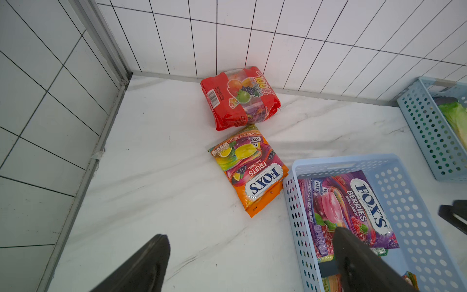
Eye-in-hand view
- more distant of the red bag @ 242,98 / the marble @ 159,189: red bag
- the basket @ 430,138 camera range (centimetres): 45.3
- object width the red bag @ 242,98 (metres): 0.153
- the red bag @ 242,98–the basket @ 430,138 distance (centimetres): 53.4
